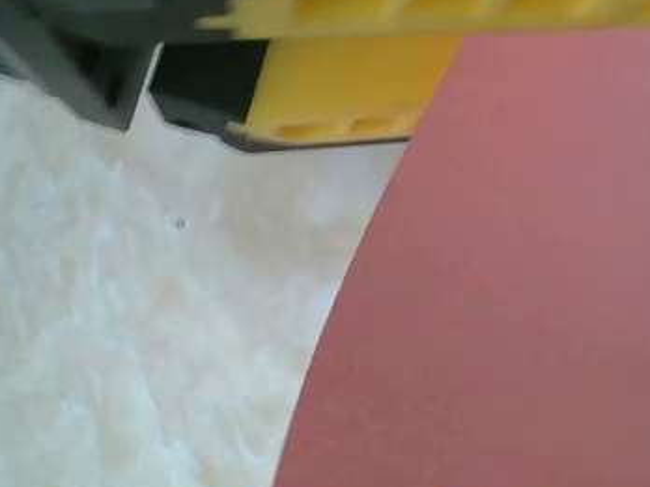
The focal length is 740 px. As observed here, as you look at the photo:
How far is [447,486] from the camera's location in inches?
6.14

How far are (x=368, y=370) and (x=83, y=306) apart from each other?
130 millimetres

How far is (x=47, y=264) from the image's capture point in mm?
284

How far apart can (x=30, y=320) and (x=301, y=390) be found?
14.6 centimetres

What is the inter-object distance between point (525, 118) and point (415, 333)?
5.4cm

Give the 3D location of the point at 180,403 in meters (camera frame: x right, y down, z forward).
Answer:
(-0.043, 0.048, 0.219)

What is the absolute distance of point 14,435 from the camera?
279 millimetres

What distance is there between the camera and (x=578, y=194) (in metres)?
0.15

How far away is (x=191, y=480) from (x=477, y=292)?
4.12 inches

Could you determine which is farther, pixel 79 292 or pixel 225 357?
pixel 79 292

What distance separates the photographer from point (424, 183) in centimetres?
17.4

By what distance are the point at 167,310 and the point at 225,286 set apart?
27 mm

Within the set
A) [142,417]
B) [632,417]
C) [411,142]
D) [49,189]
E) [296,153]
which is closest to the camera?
[632,417]

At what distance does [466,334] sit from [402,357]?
0.057 feet

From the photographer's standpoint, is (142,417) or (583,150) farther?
(142,417)

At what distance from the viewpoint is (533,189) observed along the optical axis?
0.510 feet

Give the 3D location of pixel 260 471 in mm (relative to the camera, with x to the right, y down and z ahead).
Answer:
(-17, 60, 193)

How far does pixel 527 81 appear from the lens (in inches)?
6.33

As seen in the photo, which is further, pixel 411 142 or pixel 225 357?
pixel 225 357

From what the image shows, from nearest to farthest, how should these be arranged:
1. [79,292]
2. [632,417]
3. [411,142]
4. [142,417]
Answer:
[632,417] < [411,142] < [142,417] < [79,292]

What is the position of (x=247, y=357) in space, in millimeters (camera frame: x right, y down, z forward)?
(-21, 32, 204)

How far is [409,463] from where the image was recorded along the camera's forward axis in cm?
16.3

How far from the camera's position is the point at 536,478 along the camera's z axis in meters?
0.14
